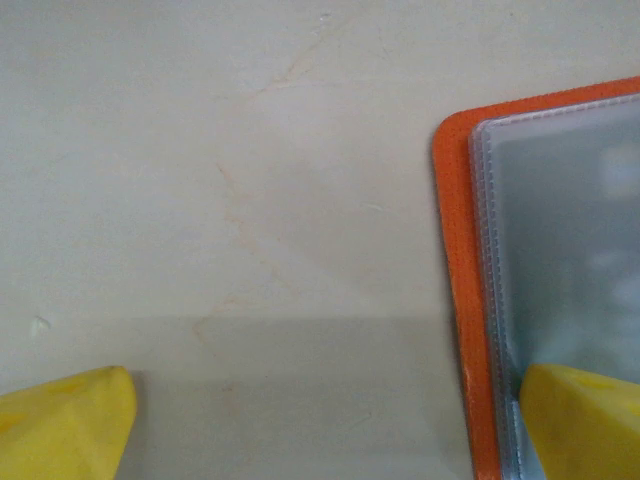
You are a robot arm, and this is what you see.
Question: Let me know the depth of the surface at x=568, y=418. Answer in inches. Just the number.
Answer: 3.0

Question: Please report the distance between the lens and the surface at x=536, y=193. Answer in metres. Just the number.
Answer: 0.092

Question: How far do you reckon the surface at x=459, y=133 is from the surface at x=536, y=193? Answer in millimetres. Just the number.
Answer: 23

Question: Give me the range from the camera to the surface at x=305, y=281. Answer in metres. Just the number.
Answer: 0.096

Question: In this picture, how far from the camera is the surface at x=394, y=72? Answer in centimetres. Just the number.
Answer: 9.0

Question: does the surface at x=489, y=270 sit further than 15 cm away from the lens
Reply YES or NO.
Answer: NO.

